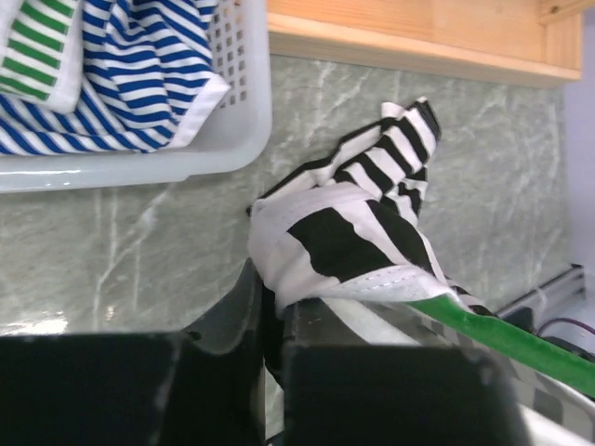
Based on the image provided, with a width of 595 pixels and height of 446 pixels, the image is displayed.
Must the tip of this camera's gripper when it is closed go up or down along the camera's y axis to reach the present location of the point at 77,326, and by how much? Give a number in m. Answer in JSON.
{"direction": "down", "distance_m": 0.066}

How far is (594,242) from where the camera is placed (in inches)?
26.29

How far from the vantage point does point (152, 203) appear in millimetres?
319

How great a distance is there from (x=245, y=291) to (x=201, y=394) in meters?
0.064

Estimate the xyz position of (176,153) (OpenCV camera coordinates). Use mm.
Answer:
(-76, -45, 230)

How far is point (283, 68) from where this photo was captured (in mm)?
370

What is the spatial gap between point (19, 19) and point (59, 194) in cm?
15.2

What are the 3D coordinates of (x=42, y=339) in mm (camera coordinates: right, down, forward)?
(-24, 11, 34)

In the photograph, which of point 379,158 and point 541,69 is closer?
point 379,158

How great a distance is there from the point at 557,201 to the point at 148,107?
2.317ft

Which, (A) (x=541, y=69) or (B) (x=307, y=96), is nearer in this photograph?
(B) (x=307, y=96)

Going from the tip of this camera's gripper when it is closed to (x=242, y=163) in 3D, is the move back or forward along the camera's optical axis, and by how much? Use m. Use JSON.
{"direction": "forward", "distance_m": 0.098}

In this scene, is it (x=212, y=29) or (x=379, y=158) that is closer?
(x=212, y=29)

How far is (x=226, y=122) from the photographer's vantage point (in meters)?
0.271

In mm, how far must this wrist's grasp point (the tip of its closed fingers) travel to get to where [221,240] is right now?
214

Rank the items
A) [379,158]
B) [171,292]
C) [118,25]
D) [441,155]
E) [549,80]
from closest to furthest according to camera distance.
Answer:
[118,25] → [171,292] → [379,158] → [441,155] → [549,80]

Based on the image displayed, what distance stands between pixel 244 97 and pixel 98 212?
0.157 meters

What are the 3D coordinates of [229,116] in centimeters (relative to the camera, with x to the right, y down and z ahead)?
(-5.0, -8.1, 27.0)

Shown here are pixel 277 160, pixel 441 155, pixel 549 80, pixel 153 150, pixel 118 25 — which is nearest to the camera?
pixel 118 25

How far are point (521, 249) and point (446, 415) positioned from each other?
677 millimetres

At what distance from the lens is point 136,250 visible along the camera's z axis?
316 mm

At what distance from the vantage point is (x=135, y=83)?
0.208 meters

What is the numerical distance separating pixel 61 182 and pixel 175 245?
0.465 ft

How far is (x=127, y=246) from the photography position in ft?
1.025

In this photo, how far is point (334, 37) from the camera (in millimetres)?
336

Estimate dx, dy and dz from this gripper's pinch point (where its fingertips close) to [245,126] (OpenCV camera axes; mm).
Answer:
(-29, -86, 105)

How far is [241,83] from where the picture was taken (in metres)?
0.258
